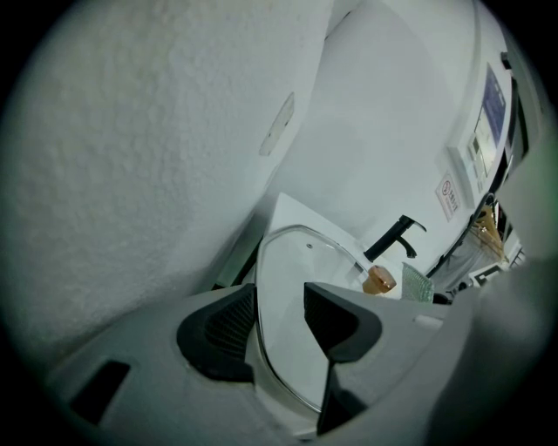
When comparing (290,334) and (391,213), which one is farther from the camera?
(391,213)

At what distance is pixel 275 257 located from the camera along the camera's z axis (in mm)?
170

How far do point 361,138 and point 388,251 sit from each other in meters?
0.468

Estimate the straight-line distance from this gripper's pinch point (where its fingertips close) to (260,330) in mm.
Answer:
54

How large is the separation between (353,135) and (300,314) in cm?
42.6

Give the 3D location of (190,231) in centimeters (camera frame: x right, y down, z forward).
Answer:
(-4.5, 0.5, 5.9)

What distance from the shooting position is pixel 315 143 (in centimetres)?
32.2

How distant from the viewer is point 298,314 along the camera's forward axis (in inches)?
4.97

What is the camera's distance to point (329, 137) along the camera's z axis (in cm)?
31.1

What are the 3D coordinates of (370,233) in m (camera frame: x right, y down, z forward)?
(0.344, 0.045, 0.438)

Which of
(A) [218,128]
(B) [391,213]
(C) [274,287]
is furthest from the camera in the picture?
(B) [391,213]

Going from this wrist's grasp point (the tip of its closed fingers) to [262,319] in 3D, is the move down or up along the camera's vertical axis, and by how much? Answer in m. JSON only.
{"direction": "down", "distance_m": 0.033}

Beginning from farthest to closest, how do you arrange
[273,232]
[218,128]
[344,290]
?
[273,232] > [344,290] > [218,128]

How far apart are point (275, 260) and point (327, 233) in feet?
0.711

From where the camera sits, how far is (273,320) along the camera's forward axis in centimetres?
10.4

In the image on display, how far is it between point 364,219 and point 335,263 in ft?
0.856

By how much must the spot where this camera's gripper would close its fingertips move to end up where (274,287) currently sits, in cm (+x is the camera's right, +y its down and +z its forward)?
(-1.4, 1.9, 2.6)

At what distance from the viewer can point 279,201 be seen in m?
0.319

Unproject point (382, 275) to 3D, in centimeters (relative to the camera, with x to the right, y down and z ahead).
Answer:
(12.2, 6.5, 12.7)

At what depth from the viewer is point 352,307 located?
62mm

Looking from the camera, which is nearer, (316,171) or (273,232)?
(273,232)

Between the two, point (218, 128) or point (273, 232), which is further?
point (273, 232)

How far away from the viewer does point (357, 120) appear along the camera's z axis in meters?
0.280

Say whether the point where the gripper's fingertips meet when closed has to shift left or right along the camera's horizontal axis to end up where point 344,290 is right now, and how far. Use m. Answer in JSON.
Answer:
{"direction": "right", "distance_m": 0.042}

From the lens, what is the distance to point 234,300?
3.08 inches

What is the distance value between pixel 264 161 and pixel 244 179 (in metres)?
0.050

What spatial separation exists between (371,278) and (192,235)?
178 mm
